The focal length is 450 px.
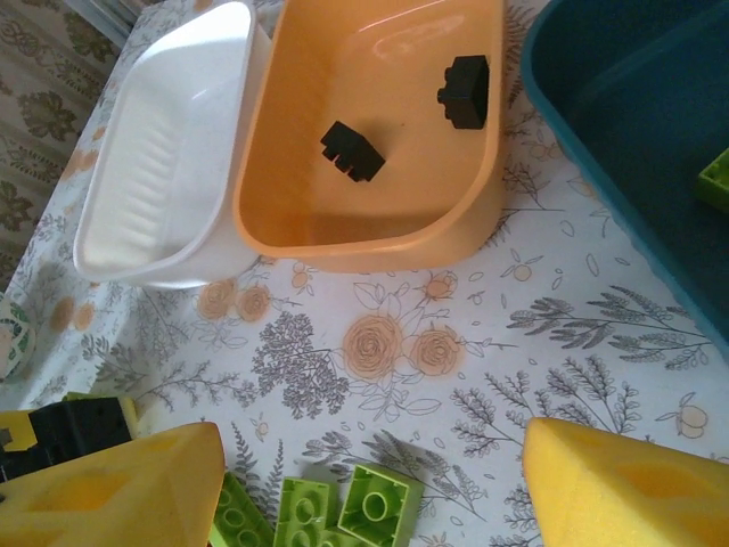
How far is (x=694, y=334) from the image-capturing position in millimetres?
198

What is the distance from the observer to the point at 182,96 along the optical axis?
44.7cm

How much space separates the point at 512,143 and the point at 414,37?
0.131 m

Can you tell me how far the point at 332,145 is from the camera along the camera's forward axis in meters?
0.297

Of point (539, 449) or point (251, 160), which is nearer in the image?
point (539, 449)

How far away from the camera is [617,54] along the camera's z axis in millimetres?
242

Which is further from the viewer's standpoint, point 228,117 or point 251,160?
point 228,117

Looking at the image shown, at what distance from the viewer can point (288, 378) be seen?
0.959 feet

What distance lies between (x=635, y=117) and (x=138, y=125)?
407 millimetres

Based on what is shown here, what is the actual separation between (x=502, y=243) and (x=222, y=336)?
0.697ft

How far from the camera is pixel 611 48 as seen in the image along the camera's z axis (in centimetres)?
23.8

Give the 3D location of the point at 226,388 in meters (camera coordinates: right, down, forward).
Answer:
(-0.101, 0.081, 0.315)

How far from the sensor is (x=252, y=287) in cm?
33.6

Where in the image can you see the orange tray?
[342,244]

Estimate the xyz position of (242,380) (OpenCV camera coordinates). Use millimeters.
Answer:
(-88, 75, 310)

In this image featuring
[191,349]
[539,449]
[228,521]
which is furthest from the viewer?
[191,349]

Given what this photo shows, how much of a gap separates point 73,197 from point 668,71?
58.9 centimetres

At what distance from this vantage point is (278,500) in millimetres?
265
